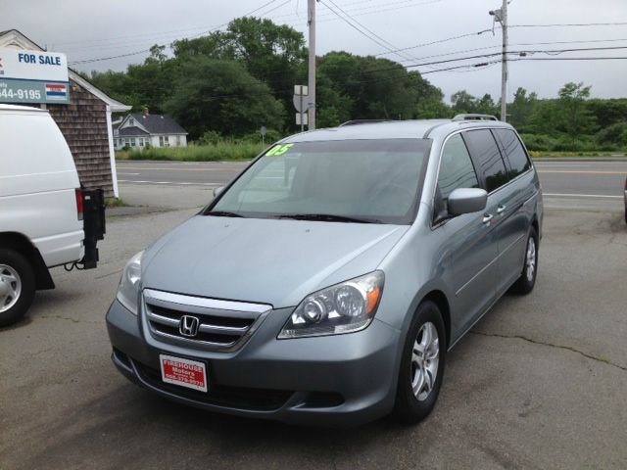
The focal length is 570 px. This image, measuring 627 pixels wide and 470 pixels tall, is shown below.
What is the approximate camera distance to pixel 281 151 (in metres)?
4.46

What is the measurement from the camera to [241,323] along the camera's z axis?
2689 mm

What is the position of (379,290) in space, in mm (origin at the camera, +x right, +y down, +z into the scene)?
(323, 270, 2775)

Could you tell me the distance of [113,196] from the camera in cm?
1469

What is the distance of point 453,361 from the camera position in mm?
4008

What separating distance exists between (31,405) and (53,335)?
1.37 m

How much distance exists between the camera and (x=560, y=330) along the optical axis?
4617mm

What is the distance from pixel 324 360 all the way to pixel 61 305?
13.1 feet

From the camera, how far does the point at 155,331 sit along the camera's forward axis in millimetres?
2912

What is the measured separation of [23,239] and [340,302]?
368cm

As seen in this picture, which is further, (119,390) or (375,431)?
(119,390)

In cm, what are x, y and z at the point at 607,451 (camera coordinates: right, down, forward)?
(147, 109, 284)

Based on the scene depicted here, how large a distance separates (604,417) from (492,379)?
710 mm

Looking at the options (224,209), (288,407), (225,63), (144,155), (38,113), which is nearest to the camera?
(288,407)

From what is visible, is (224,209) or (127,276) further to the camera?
(224,209)

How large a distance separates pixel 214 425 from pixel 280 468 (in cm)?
59

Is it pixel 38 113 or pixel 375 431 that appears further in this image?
pixel 38 113

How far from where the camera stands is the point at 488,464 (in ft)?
9.01

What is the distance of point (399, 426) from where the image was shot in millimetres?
3090

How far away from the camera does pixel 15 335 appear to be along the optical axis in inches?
189

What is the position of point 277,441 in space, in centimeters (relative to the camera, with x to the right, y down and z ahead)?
(-19, 109, 299)

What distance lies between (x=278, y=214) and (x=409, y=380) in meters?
1.40

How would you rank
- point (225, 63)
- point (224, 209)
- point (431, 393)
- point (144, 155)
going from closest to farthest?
point (431, 393) → point (224, 209) → point (144, 155) → point (225, 63)
